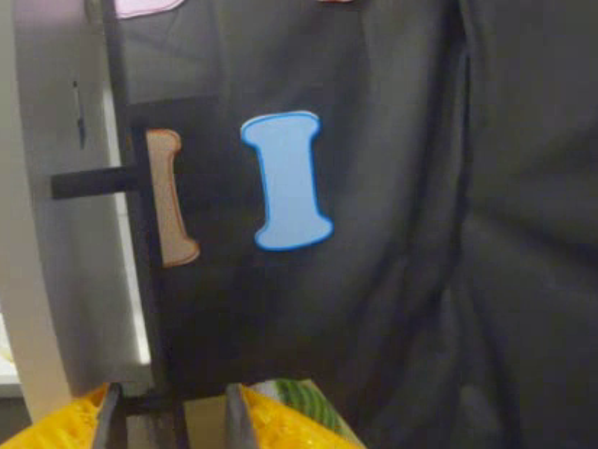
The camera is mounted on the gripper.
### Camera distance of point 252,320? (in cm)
102.5 centimeters

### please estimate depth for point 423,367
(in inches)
45.2 inches

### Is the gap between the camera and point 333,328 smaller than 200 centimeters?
Yes

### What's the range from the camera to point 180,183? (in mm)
937 millimeters

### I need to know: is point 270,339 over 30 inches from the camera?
Yes

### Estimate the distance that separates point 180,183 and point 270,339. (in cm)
44.6 centimeters

